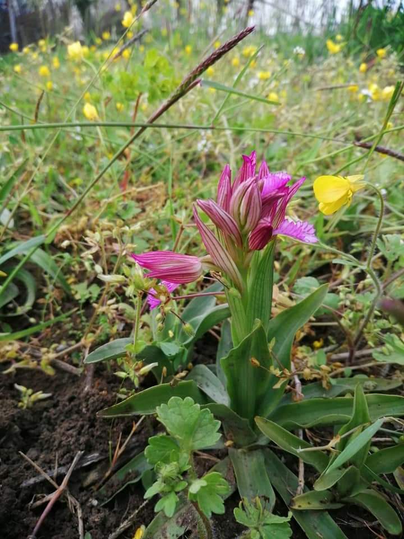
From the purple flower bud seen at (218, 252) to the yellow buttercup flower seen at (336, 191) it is 6.5 centimetres.
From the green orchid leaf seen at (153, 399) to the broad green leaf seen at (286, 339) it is 8.1 centimetres.
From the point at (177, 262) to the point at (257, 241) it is 3.9 centimetres.
